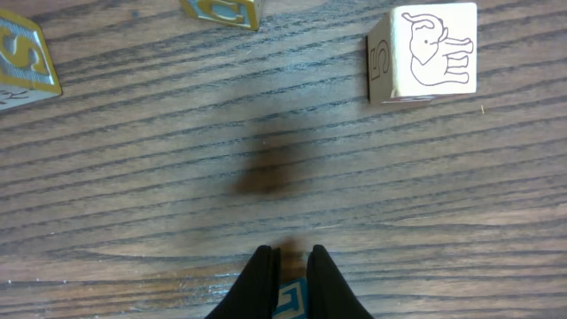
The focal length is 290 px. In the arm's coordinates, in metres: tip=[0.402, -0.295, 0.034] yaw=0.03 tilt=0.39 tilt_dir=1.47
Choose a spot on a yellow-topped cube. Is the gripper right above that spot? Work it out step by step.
Yellow-topped cube: at (28, 76)
Where the gripper would land: (277, 227)
Gap right in the image: about -0.095 m
Gap up in the image: about 0.063 m
Image right, in the arm's axes = (cos(yaw), sin(yaw)) = (cos(0.03), sin(0.03)) = (1.000, 0.030)
Image up, in the arm's axes = (-sin(yaw), cos(yaw)) = (-0.030, 1.000)
Move = gap right * image right + gap up * image up = -0.095 * (1.000, 0.030) + 0.063 * (-0.030, 1.000) = (-0.097, 0.060) m
New position = tip + move = (0.402, -0.295) + (-0.097, 0.060) = (0.305, -0.235) m
Length of the move = sqrt((-0.097)^2 + 0.060^2) = 0.114 m
Lined up (within 0.02 m)? 0.114 >= 0.02, so no
